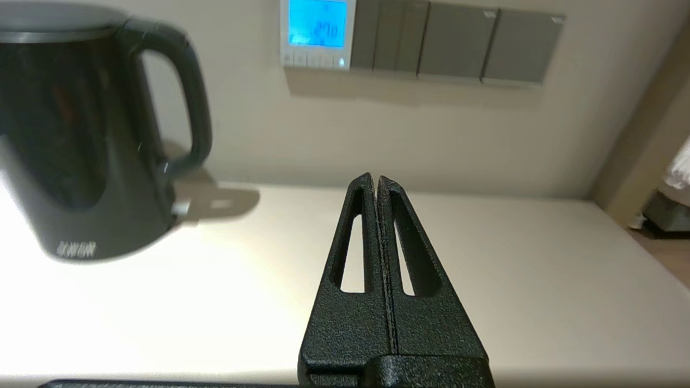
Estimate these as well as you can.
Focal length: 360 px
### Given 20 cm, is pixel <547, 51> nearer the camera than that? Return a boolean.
False

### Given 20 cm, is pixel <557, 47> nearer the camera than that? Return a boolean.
False

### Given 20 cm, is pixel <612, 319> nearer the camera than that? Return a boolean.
False

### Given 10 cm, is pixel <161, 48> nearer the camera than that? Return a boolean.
False

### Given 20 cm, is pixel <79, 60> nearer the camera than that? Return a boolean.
False

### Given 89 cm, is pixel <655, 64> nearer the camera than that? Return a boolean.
True

